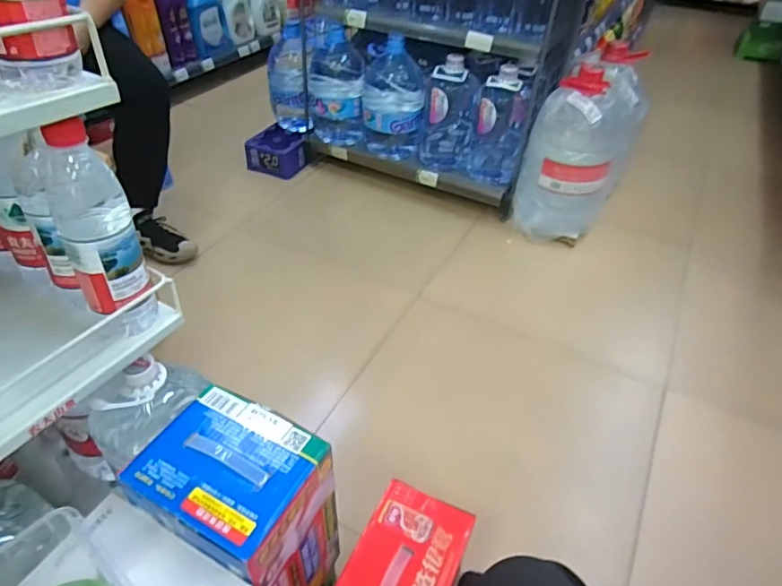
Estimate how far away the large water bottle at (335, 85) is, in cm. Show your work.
Opposite edges: (337, 24), (334, 145)
Physical size: about 39.6 cm
Size in the image = sqrt((337 - 334)^2 + (145 - 24)^2) = 121 px
Focal length: about 520 px
Distance = focal length * physical size / size in the image = 520 * 39.6 / 121 = 170.2 cm
